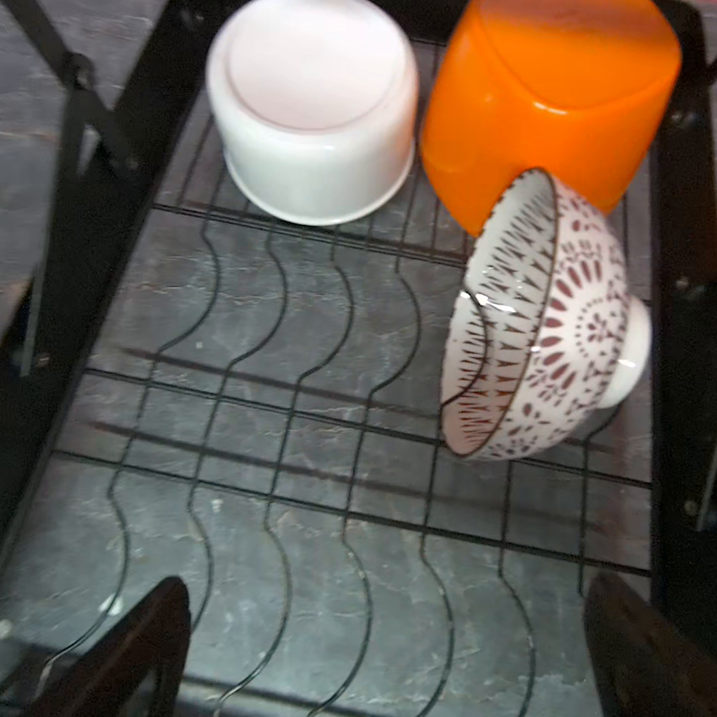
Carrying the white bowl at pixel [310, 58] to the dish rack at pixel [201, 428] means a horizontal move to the left in the frame.
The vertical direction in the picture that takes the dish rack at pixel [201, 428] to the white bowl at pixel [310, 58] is up.
